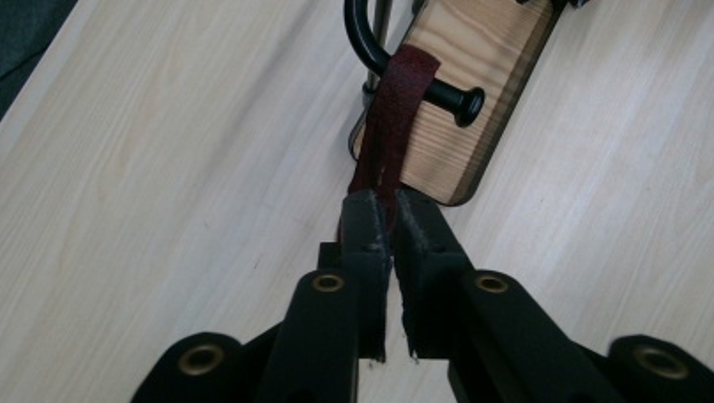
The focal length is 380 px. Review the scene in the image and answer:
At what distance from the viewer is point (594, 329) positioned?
0.29 metres

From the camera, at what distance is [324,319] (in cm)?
6.3

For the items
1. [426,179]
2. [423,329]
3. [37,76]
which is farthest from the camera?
[37,76]

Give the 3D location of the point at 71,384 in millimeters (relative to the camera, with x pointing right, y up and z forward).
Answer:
(-226, -145, 299)

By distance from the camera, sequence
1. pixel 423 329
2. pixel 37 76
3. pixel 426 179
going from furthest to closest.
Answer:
pixel 37 76 → pixel 426 179 → pixel 423 329

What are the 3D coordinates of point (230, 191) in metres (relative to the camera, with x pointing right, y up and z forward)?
(-0.102, 0.008, 0.309)

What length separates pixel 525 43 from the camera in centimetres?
30.5

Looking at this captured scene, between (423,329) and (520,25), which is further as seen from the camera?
(520,25)

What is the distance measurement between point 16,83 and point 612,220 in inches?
56.79

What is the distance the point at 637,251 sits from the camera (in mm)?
296

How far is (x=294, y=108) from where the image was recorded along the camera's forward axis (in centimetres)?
31.5

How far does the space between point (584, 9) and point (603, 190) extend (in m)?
0.15

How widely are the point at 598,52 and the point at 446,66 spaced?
0.13m

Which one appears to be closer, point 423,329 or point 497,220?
point 423,329

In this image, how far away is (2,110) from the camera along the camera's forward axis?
3.494 ft

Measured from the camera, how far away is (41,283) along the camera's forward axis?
1.008 feet

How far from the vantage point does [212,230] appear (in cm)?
30.7

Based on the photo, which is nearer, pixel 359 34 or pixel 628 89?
pixel 359 34

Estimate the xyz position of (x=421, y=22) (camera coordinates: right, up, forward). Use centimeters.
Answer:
(5.2, 14.5, 30.8)

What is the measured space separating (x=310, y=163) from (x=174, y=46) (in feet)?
0.52

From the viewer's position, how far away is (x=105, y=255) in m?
0.31

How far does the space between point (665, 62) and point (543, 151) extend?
0.407 ft

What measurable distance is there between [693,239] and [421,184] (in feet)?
0.70
